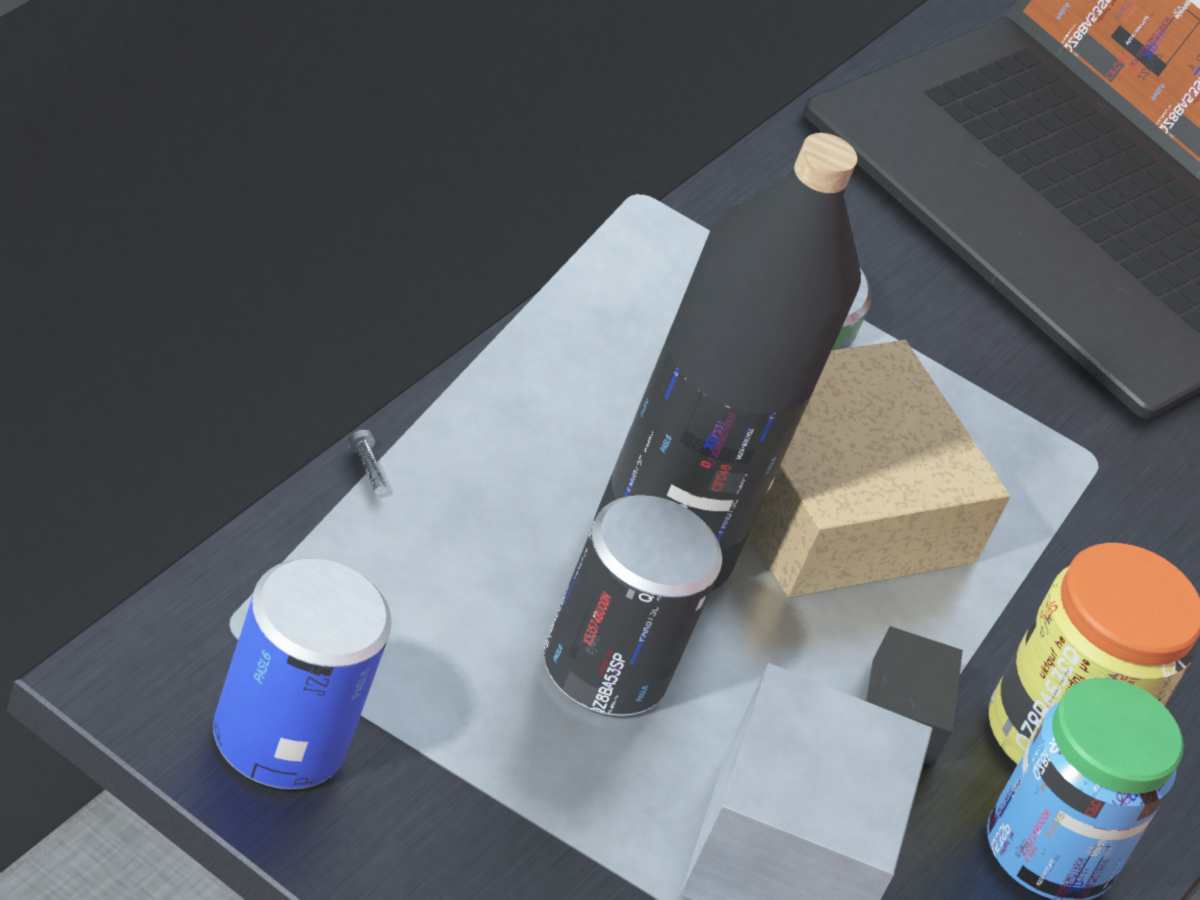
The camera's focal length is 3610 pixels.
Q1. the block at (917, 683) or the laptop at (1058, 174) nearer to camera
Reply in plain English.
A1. That would be the block.

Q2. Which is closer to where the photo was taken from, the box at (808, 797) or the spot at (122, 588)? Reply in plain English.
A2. The box at (808, 797) is the nearer one.

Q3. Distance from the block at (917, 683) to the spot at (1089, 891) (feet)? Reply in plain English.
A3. Best guess: 0.5 ft.

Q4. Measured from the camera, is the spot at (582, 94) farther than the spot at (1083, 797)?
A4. yes

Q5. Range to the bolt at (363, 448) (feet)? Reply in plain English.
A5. 6.9 ft or so.

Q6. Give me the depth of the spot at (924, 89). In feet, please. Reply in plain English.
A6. Estimated at 8.2 ft.

